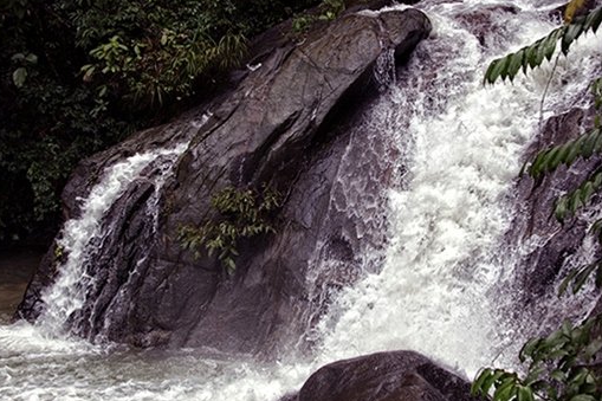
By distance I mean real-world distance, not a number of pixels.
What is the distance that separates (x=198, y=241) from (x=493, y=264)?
8.63ft

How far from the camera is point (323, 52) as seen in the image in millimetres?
8165

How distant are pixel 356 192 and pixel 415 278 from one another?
3.39 feet

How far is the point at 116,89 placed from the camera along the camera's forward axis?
9784 mm

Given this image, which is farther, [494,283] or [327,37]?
[327,37]

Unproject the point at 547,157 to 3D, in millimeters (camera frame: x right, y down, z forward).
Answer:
(711, -123, 2419)

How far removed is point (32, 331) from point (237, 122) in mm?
2730

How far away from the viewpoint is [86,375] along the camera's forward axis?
675 cm

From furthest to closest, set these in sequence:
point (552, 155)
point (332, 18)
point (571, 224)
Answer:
point (332, 18) > point (571, 224) > point (552, 155)

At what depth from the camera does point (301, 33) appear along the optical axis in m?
9.55

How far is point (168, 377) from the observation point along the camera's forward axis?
6.68 metres

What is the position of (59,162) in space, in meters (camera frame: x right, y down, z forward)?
(-2.80, -0.44, 9.68)

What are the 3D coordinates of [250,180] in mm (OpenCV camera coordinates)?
(-474, -189, 7795)

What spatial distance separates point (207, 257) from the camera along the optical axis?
305 inches

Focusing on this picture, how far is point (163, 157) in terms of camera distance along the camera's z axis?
27.7ft

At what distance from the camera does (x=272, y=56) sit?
30.1 ft

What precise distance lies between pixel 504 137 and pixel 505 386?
540 cm

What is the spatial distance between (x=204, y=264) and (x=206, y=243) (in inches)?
9.7

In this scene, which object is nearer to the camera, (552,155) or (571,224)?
(552,155)

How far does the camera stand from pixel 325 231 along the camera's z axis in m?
7.59

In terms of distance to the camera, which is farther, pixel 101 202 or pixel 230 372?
pixel 101 202

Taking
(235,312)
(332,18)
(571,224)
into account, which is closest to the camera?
(571,224)

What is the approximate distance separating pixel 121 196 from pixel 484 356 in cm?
387
